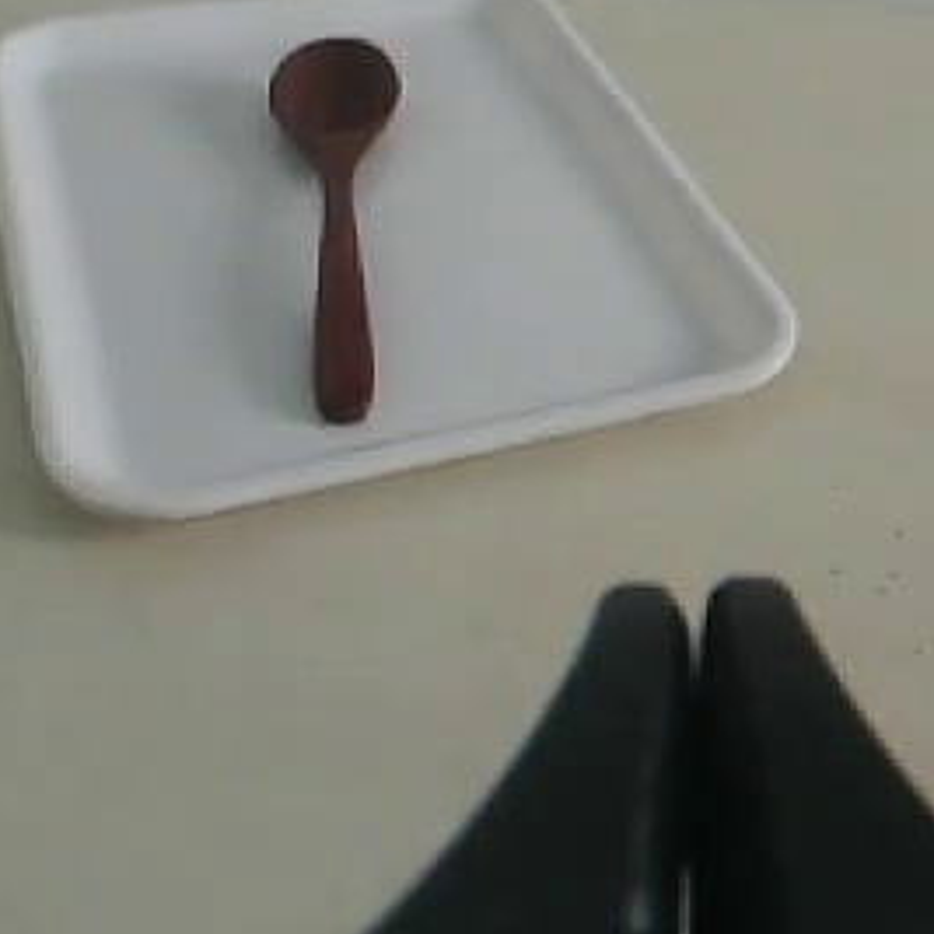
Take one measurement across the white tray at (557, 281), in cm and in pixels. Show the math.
True size ≈ 19.9 cm
Edges: (13, 288), (685, 171)
Size in the image = √((685 − 13)² + (288 − 171)²) = 682 px
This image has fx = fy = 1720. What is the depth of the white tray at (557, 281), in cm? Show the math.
Depth = focal length × true size / size in the image = 1720 × 19.9 / 682 = 50.2 cm
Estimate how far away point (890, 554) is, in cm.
42.0
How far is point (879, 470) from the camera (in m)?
0.447
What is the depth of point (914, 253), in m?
0.536
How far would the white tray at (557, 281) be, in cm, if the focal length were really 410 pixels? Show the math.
Depth = focal length × true size / size in the image = 410 × 19.9 / 682 = 12.0 cm
